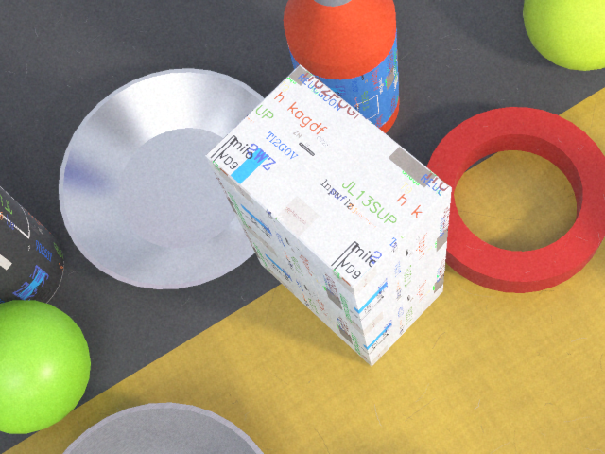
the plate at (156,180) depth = 24 inches
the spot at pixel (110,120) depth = 24 inches
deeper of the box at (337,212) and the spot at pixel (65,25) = The spot at pixel (65,25)
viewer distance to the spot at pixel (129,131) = 25 inches
